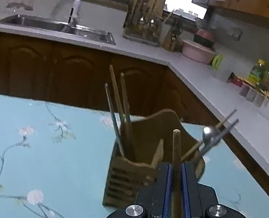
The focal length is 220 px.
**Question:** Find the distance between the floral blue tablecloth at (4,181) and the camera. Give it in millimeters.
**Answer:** 345

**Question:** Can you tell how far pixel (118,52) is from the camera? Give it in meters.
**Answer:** 1.294

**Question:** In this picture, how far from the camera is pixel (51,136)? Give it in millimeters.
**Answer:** 504

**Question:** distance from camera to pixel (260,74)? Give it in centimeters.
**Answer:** 121.2

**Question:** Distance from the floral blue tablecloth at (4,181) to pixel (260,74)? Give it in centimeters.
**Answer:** 137.6

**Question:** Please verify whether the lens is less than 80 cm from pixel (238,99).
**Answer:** No.

